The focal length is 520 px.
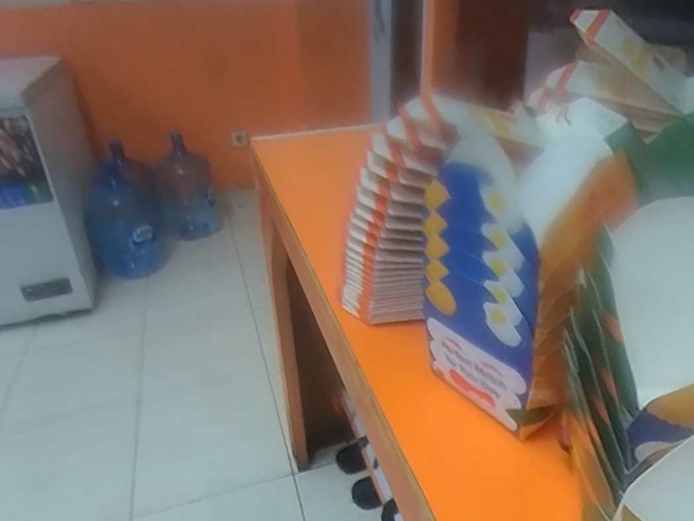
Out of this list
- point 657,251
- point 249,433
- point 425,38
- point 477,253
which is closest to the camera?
point 657,251

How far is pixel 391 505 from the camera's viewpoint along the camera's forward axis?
1.063m

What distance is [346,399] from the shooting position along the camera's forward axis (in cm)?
127.9

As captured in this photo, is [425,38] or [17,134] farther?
[17,134]

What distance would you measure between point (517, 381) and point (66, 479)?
143.4 centimetres

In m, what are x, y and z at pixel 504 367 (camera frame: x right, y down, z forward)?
(0.105, 0.071, 0.348)

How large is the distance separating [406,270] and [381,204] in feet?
0.199

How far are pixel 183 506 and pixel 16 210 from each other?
1136 millimetres

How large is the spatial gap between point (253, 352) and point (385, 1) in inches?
59.13

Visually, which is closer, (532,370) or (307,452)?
(532,370)

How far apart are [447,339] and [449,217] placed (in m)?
0.104

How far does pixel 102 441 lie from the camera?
4.915 ft

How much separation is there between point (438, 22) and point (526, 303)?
2.487ft

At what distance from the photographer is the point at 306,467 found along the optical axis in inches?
52.44

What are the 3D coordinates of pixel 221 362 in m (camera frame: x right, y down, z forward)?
(-0.418, 0.341, 1.743)

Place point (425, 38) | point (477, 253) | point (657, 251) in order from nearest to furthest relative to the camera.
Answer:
1. point (657, 251)
2. point (477, 253)
3. point (425, 38)

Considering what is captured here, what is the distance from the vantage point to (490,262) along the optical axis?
317mm

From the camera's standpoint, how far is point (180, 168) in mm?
2018

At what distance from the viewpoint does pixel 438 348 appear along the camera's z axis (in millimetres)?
402

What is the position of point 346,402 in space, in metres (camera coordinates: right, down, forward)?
(-0.002, 0.350, 1.282)

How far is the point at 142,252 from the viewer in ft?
6.792

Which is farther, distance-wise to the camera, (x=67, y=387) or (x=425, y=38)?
(x=67, y=387)

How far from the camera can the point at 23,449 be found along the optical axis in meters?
1.485
